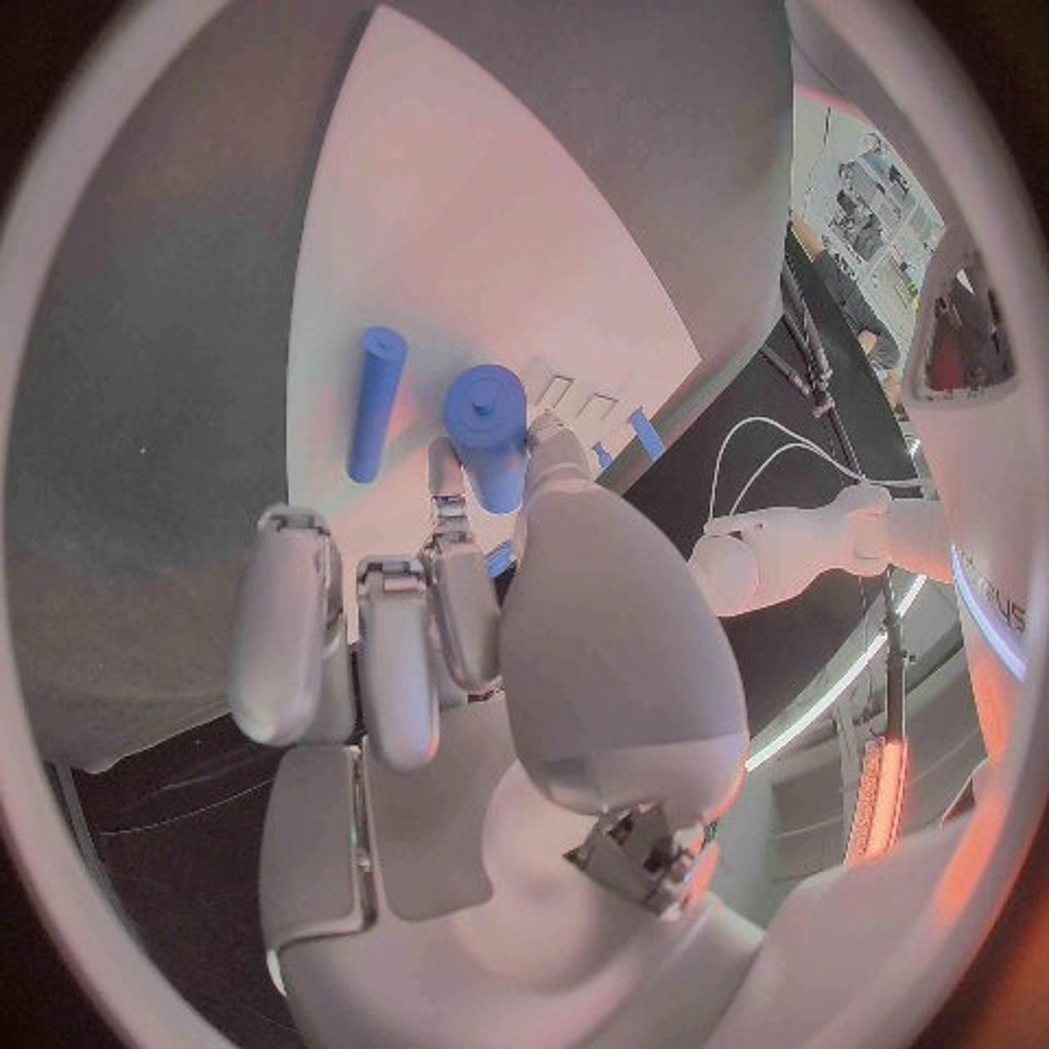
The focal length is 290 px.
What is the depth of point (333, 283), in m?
0.062
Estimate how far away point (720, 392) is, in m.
0.568
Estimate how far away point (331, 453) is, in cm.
10.6
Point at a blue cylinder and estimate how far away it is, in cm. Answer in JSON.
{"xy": [383, 350], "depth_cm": 7.6}
